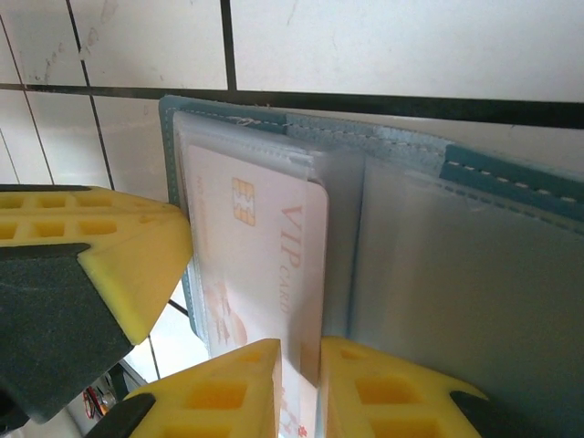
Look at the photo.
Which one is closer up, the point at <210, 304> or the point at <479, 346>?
point at <479, 346>
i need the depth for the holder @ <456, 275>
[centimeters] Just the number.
7.3
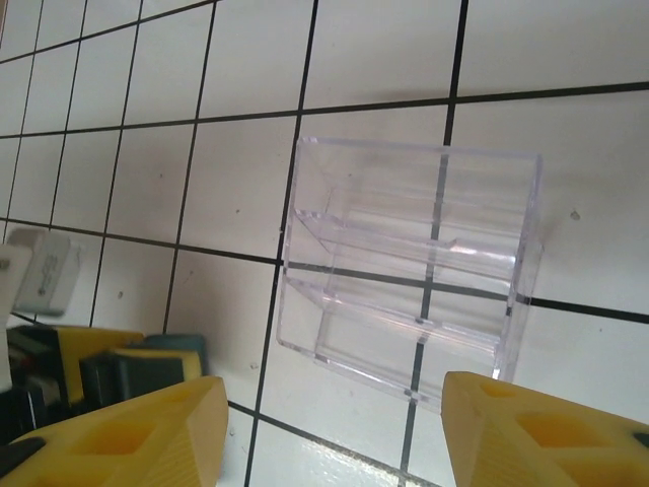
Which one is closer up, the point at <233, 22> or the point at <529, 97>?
point at <529, 97>
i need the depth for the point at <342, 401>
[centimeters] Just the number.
23.0
